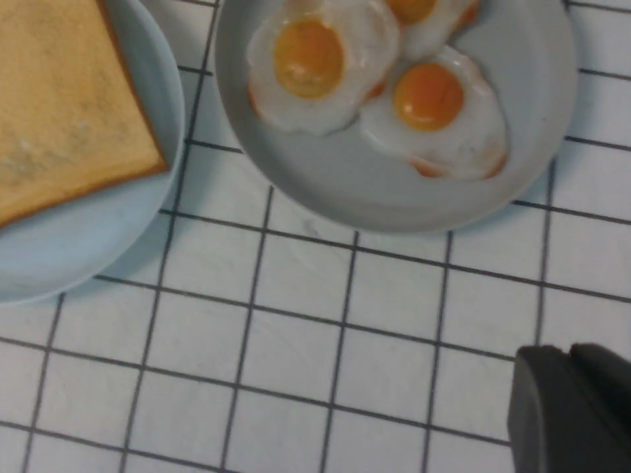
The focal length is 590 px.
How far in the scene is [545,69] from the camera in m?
0.319

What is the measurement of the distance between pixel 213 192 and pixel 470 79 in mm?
150

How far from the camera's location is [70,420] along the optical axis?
0.302 meters

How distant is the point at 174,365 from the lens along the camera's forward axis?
304 mm

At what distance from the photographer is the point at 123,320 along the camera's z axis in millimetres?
309

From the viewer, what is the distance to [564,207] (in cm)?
31.0

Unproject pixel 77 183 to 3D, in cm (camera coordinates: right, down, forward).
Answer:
(-11.9, -2.6, 30.2)

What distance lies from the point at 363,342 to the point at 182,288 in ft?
0.321

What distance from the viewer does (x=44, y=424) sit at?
302mm

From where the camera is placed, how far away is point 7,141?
301 millimetres

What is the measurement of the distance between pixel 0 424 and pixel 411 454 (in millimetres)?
207

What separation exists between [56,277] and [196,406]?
3.87 inches

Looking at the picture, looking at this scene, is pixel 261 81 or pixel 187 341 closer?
pixel 187 341

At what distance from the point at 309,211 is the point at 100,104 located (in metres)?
0.117

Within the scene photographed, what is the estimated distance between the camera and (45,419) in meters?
0.303

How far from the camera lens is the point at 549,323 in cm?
29.8

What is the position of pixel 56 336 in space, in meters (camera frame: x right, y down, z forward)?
(-0.133, 0.052, 0.309)

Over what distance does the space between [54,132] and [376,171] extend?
0.164 m

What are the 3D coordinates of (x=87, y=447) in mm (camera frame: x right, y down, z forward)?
(-114, 105, 299)
